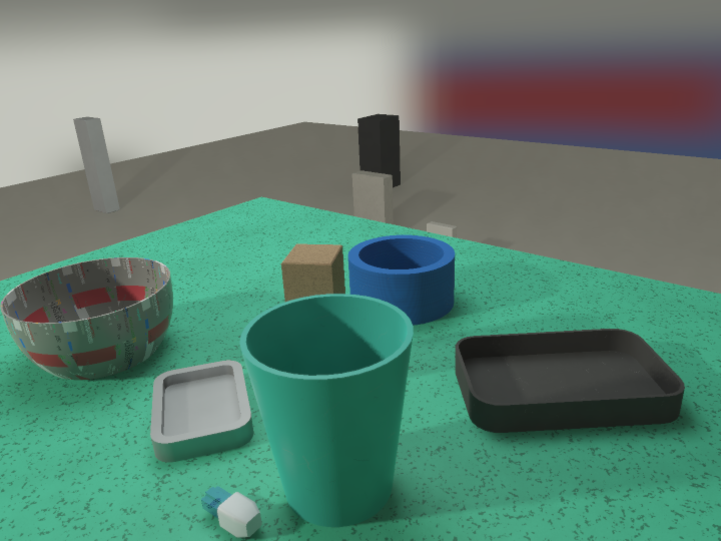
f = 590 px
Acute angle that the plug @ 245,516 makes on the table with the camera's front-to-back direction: 52 degrees
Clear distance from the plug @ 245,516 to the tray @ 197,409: 0.041 metres
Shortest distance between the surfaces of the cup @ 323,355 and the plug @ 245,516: 0.017 metres
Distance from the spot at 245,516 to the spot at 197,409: 0.113 metres
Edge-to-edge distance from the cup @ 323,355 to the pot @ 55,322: 0.156 metres
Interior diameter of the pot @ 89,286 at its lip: 0.120 metres
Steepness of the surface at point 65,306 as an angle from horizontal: 72 degrees
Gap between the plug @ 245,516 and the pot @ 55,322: 0.159 metres
